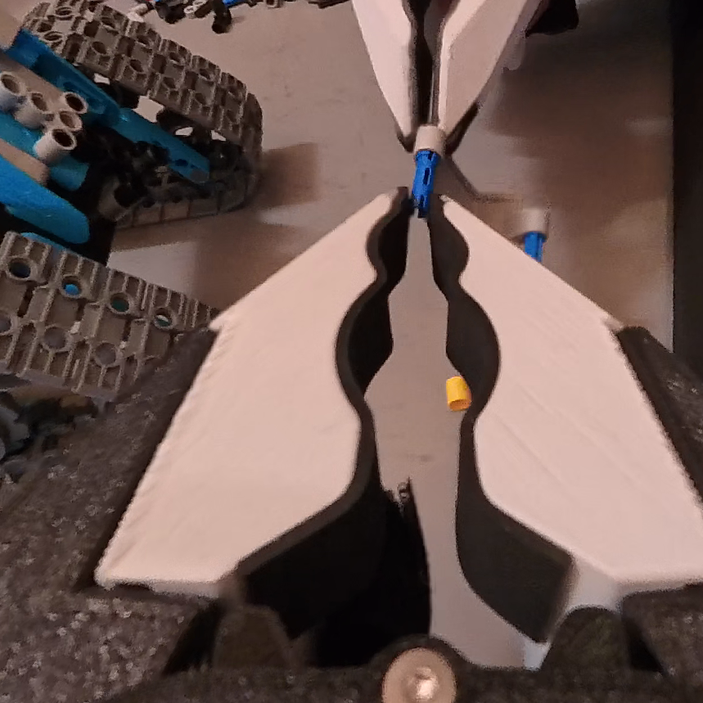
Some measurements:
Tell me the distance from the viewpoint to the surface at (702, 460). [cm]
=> I'd estimate 7.3 cm.
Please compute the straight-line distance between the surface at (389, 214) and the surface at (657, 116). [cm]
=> I'd say 20.2 cm.
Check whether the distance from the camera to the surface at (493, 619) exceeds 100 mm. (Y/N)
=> Y.
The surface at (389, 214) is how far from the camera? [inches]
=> I'd estimate 4.8 in.
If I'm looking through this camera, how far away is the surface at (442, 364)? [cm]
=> Close to 22.0 cm.
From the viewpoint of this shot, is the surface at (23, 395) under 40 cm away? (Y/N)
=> Y.
